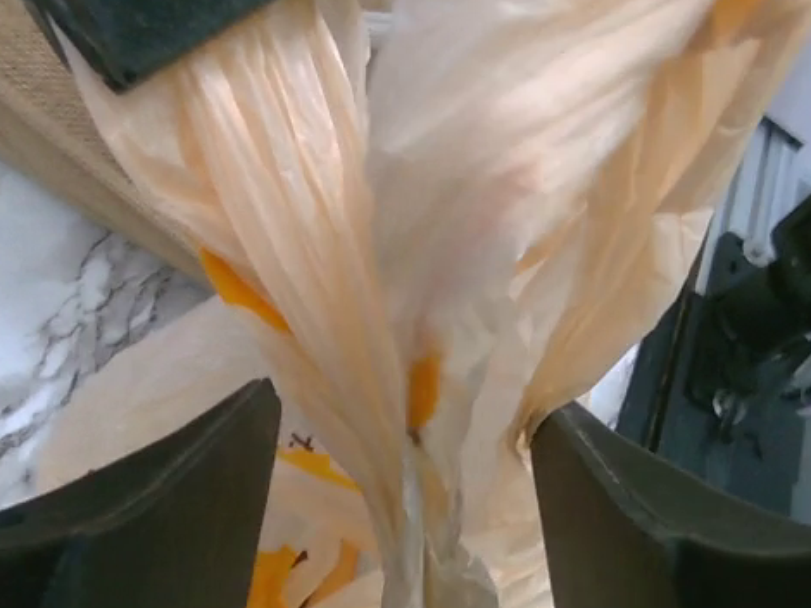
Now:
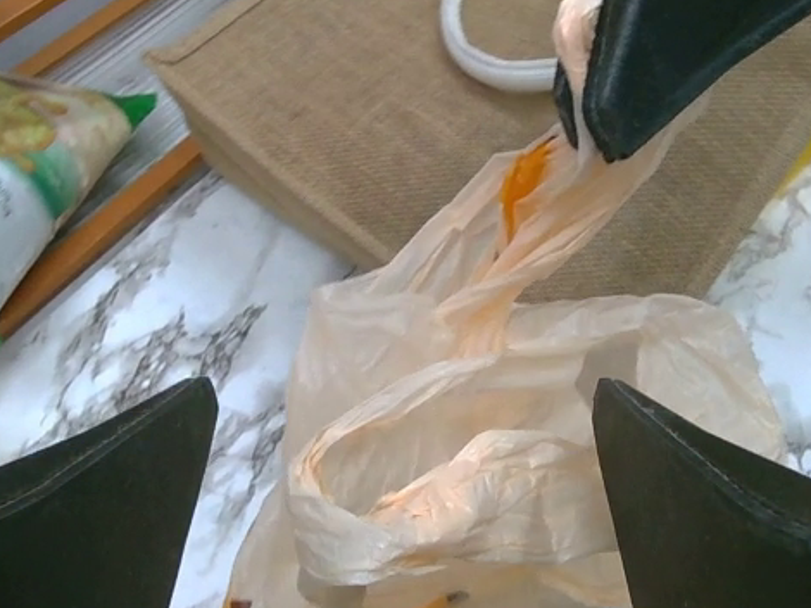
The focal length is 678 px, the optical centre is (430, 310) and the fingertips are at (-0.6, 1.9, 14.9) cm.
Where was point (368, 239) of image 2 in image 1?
[148, 204]
